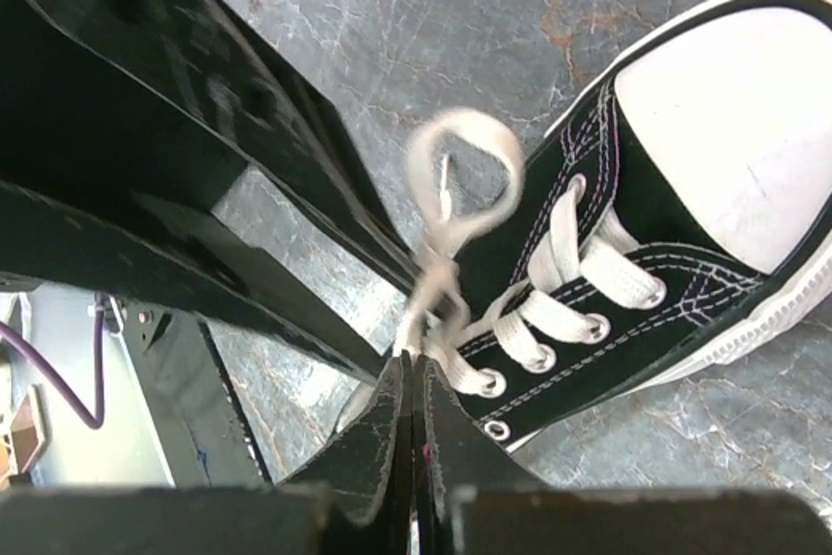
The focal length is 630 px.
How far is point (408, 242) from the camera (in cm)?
28.7
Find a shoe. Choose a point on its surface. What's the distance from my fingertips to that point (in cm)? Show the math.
Where the fingertips would meet: at (416, 373), depth: about 14.9 cm
Shoe: at (744, 152), depth: about 14.2 cm
Ahead = object depth - fingertip depth = 14.2 - 14.9 = -0.7 cm
Right of the fingertips: about 7.5 cm
Down from the fingertips: about -5.1 cm
Total distance = sqrt(ahead^2 + right^2 + down^2) = sqrt((-0.7)^2 + 7.5^2 + (-5.1)^2) = 9.1 cm
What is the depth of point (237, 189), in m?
0.395
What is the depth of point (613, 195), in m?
0.165
